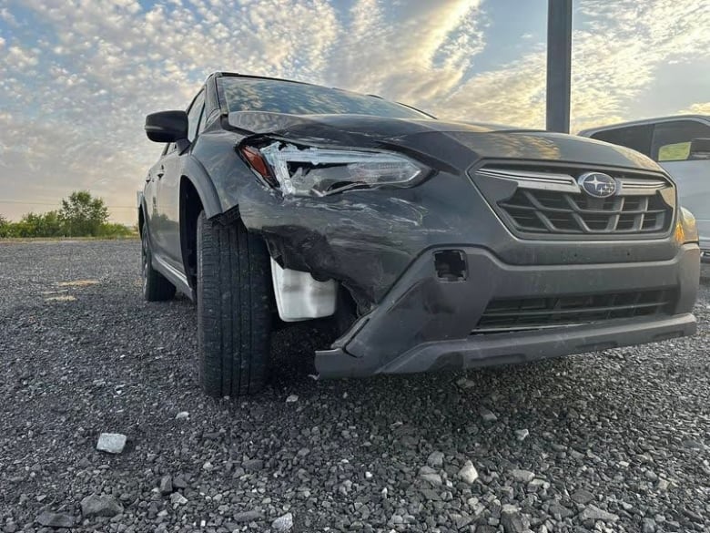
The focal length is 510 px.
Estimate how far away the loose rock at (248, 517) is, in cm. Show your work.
Edges: (233, 519), (262, 513)
True span ≈ 8.2 cm
Span in the image = √((262 − 233)² + (519 − 513)²) = 30 px
Distance = focal length × true span ÷ span in the image = 510 × 8.2 ÷ 30 = 139.4 cm
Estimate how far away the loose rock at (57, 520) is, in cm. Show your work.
Edges: (36, 517), (74, 522)
True span ≈ 10.4 cm
Span in the image = √((74 − 36)² + (522 − 517)²) = 38 px
Distance = focal length × true span ÷ span in the image = 510 × 10.4 ÷ 38 = 139.6 cm
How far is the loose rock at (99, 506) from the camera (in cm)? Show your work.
Edges: (80, 509), (123, 508)
True span ≈ 11.9 cm
Span in the image = √((123 − 80)² + (509 − 508)²) = 43 px
Distance = focal length × true span ÷ span in the image = 510 × 11.9 ÷ 43 = 141.1 cm
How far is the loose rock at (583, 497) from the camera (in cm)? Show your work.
Edges: (571, 495), (594, 498)
True span ≈ 6.9 cm
Span in the image = √((594 − 571)² + (498 − 495)²) = 23 px
Distance = focal length × true span ÷ span in the image = 510 × 6.9 ÷ 23 = 153.0 cm
